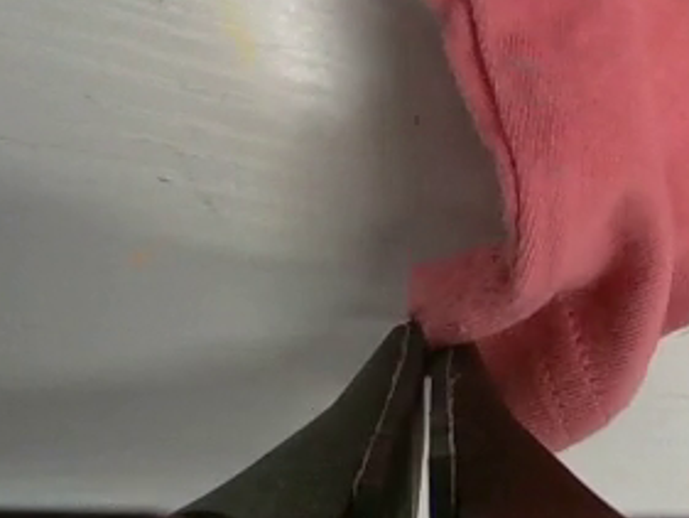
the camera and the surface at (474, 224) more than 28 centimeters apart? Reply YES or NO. NO
